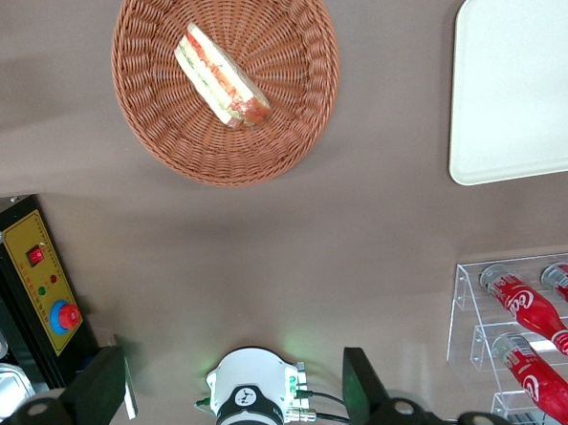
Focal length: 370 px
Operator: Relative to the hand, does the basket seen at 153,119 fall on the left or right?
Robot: Left, that's it.
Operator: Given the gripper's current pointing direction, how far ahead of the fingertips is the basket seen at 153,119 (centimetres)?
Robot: 39.6 centimetres along the approach axis.
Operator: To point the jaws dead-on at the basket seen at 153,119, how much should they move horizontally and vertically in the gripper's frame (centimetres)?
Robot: It's 14.4 centimetres left and 15.3 centimetres up.
